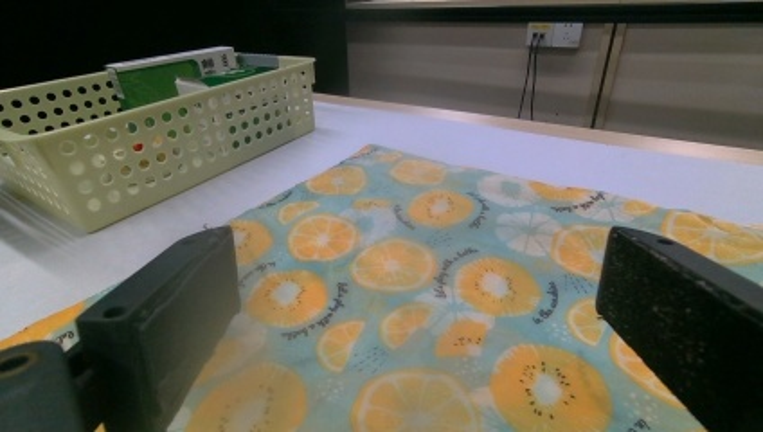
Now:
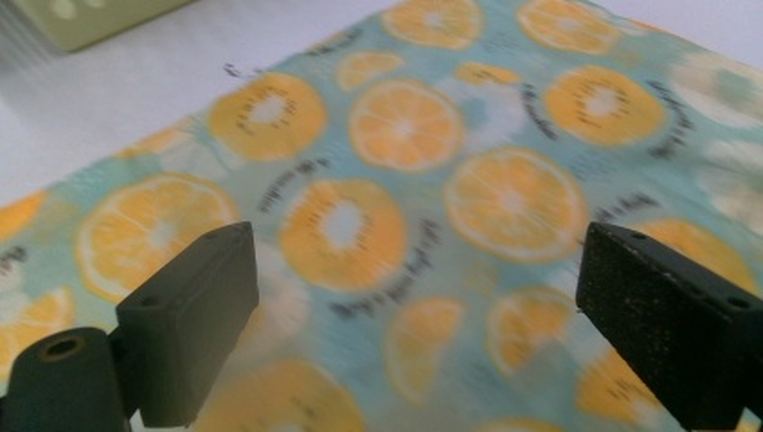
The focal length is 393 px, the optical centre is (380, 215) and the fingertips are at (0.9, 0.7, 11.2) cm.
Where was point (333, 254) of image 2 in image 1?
[282, 308]
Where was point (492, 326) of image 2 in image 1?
[383, 328]
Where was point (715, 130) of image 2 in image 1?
[502, 209]
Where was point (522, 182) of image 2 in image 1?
[397, 254]
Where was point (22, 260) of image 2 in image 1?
[71, 338]
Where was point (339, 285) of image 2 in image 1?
[285, 323]
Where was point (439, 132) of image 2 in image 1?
[345, 237]
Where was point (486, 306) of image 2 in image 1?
[379, 319]
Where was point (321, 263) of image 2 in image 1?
[273, 314]
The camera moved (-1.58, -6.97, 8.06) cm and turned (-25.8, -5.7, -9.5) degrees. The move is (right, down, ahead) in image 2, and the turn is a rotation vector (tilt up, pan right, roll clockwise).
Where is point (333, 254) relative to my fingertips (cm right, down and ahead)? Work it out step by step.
In image 1: (282, 308)
Lens distortion: small
Without the rotation = (282, 308) rotated by (25.8, 5.7, 9.5) degrees = (324, 114)
Disparity in y = 114 - 254 = -140 px
Pixels from centre = 114 - 215 = -101 px
Depth = (focal length * move down - pixels from centre * move ahead) / disparity = (393 * (-6.97) - (-101) * 8.06) / (-140) = (-2739.21 - (-814.06)) / (-140) = -1925.15 / (-140) = 13.8 cm
Right of the camera = (x - centre x) * depth / focal length = (333 - 380) * 13.8 / 393 = -1.7 cm
Down from the camera = (y - centre y) * depth / focal length = (254 - 215) * 13.8 / 393 = 1.4 cm
Offset = (right, down, depth) - fingertips = (-1.7, 1.4, 13.8) - (0.9, 0.7, 11.2) = (-2.6, 0.7, 2.6) cm
Is that point where the fingertips would close? no
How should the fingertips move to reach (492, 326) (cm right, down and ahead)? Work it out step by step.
In image 1: (383, 328)
Lens distortion: small
Without the rotation = (383, 328) rotated by (25.8, 5.7, 9.5) degrees = (419, 150)
Disparity in y = 150 - 326 = -176 px
Pixels from centre = 150 - 215 = -65 px
Depth = (focal length * move down - pixels from centre * move ahead) / disparity = (393 * (-6.97) - (-65) * 8.06) / (-176) = (-2739.21 - (-523.9)) / (-176) = -2215.31 / (-176) = 12.6 cm
Right of the camera = (x - centre x) * depth / focal length = (492 - 380) * 12.6 / 393 = 3.6 cm
Down from the camera = (y - centre y) * depth / focal length = (326 - 215) * 12.6 / 393 = 3.6 cm
Offset = (right, down, depth) - fingertips = (3.6, 3.6, 12.6) - (0.9, 0.7, 11.2) = (2.7, 2.9, 1.4) cm
Is that point where the fingertips would close? no
